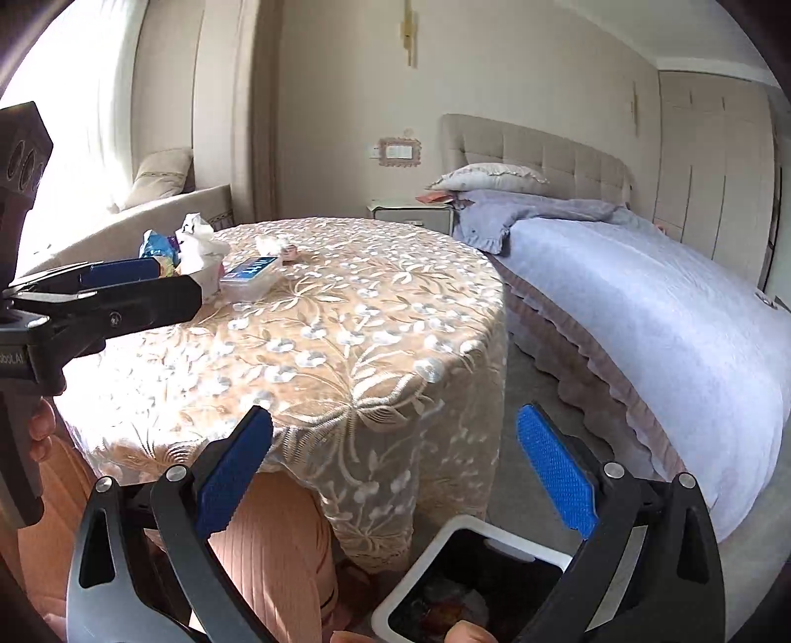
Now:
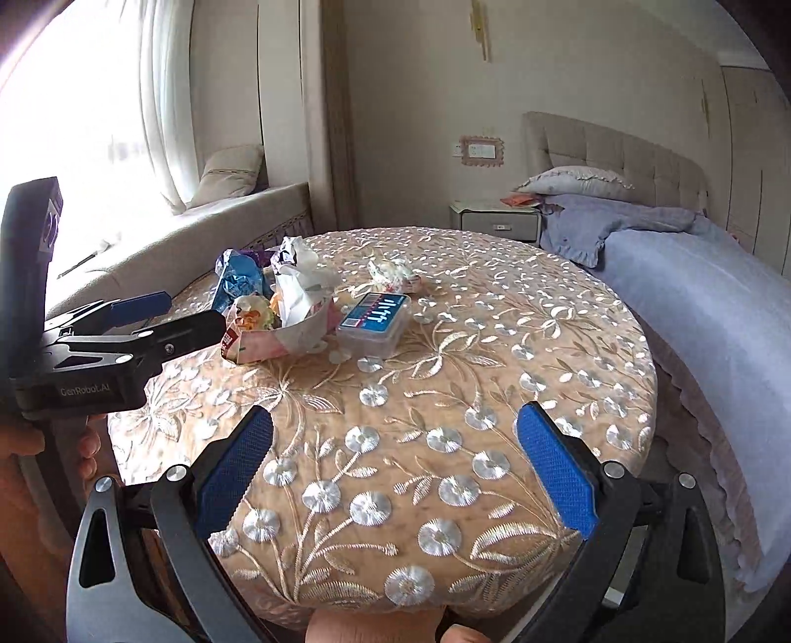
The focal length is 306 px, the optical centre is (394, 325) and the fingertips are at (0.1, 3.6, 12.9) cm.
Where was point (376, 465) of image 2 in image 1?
[227, 362]
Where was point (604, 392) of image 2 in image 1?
[435, 316]
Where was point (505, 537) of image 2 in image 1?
[305, 402]
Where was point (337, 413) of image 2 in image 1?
[210, 336]
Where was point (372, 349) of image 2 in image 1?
[242, 293]
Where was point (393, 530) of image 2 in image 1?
[226, 398]
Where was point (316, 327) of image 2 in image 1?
[207, 284]
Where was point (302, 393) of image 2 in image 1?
[190, 327]
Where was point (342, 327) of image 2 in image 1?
[223, 279]
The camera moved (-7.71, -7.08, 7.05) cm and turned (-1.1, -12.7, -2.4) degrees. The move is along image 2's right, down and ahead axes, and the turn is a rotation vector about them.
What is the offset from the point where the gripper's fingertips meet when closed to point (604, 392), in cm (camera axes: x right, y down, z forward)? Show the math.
In image 1: (435, 316)
Lens distortion: too large to triangulate
Depth ≈ 21.5 cm
Right of the camera ≈ 18.3 cm
Down from the camera ≈ 5.9 cm
From the fingertips = (right, down, depth) - fingertips = (18.3, 5.9, 21.5) - (0.1, 3.6, 12.9) = (18.2, 2.3, 8.6) cm
If I closed now, would that point be between the fingertips? no
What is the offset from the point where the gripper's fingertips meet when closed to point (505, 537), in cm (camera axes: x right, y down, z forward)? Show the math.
In image 1: (305, 402)
Lens distortion: too large to triangulate
Depth ≈ 13.0 cm
Right of the camera ≈ 6.1 cm
Down from the camera ≈ 11.7 cm
From the fingertips = (right, down, depth) - fingertips = (6.1, 11.7, 13.0) - (0.1, 3.6, 12.9) = (6.0, 8.1, 0.1) cm
If I closed now, would that point be between the fingertips? no
